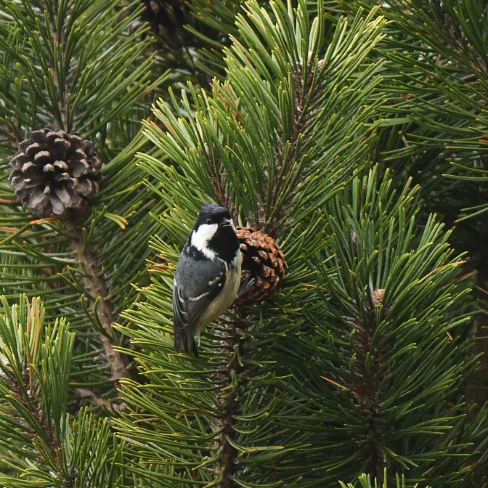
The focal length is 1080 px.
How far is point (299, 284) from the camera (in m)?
0.689
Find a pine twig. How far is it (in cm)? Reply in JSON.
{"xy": [103, 305], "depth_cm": 81.3}
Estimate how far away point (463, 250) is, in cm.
84.5
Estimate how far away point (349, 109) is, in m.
0.690
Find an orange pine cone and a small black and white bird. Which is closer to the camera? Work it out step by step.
Orange pine cone: pixel (260, 265), depth ~ 66.8 cm
Small black and white bird: pixel (205, 277), depth ~ 74.4 cm
Depths: 66.8 < 74.4
Closer: orange pine cone
